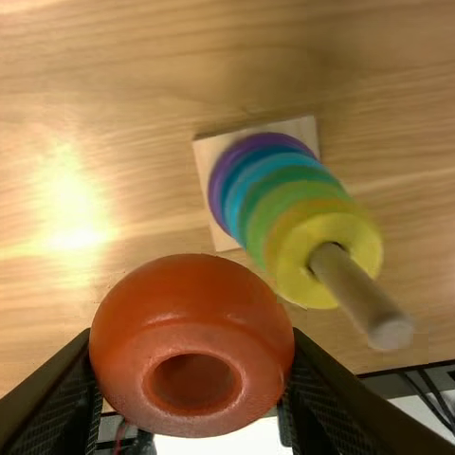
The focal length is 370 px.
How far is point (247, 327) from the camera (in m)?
0.071
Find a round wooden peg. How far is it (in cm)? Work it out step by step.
Location: (355, 293)
Edge pixels: (346, 312), (375, 283)
Span in pixels = √((375 − 346)² + (312 − 283)²) = 41 px
Real span ≈ 1.3 cm
Depth = focal length × real span ÷ span in pixels = 370 × 1.3 ÷ 41 = 11.7 cm
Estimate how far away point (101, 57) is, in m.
0.245
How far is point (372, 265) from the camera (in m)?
0.150
